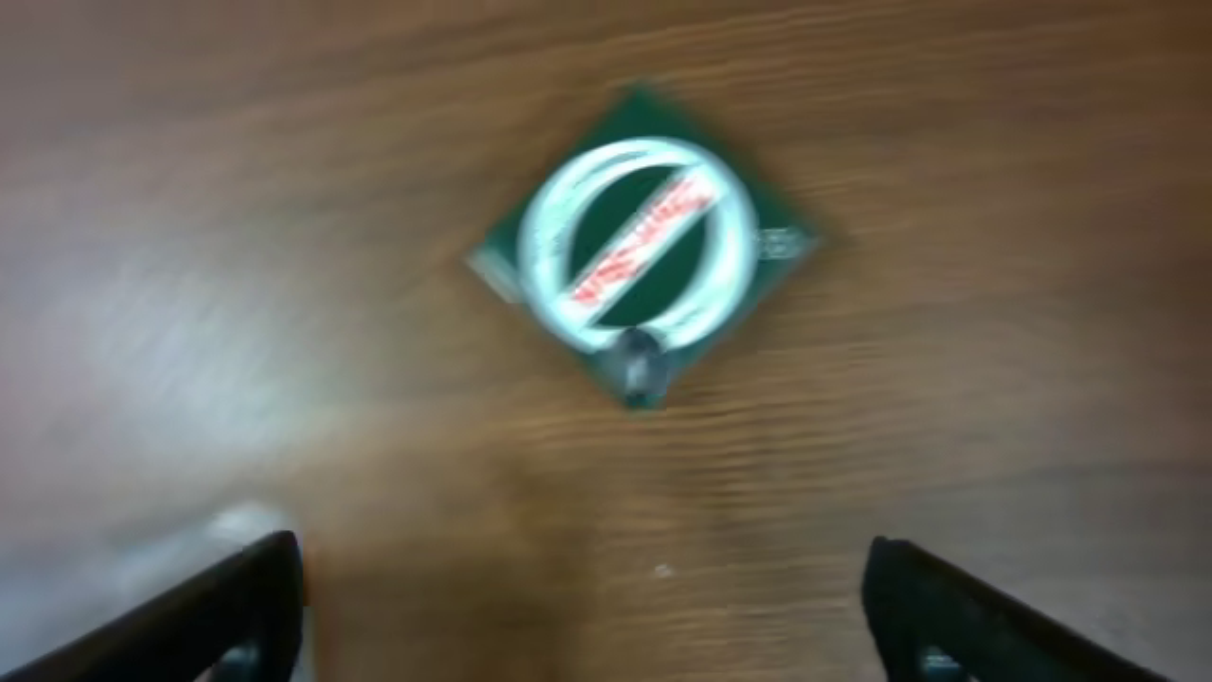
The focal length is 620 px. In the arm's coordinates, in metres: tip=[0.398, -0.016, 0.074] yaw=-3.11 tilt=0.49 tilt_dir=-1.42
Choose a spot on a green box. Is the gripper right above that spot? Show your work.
Green box: at (650, 243)
Going straight down, the gripper lands at: (619, 475)
Gap right in the image ≈ 0.008 m
Gap up in the image ≈ 0.064 m
Image right, in the arm's axes = (cos(yaw), sin(yaw)) = (cos(-3.11), sin(-3.11)) = (-1.000, -0.032)
Image up, in the arm's axes = (-sin(yaw), cos(yaw)) = (0.032, -1.000)
Move = gap right × image right + gap up × image up = 0.008 × (-1.000, -0.032) + 0.064 × (0.032, -1.000) = (-0.006, -0.064) m
Target = tip + move = (0.398, -0.016) + (-0.006, -0.064) = (0.392, -0.080) m
Length of the move = √((-0.006)² + (-0.064)²) = 0.064 m
Lined up (within 0.02 m)? 0.064 ≥ 0.02, so no
